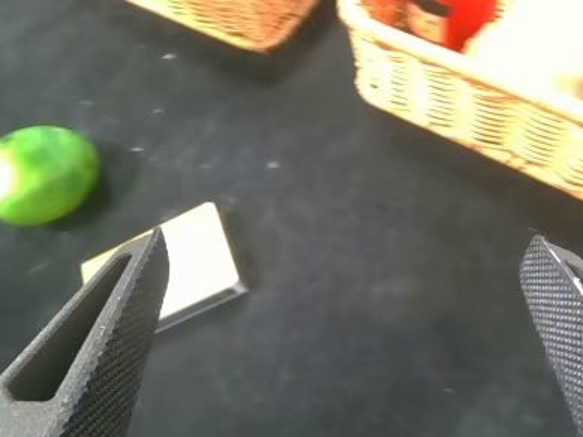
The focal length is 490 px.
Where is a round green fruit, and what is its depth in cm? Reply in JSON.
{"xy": [36, 166], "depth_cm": 32.1}
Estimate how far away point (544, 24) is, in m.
0.242
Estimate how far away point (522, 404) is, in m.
0.241
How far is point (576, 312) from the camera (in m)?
0.101
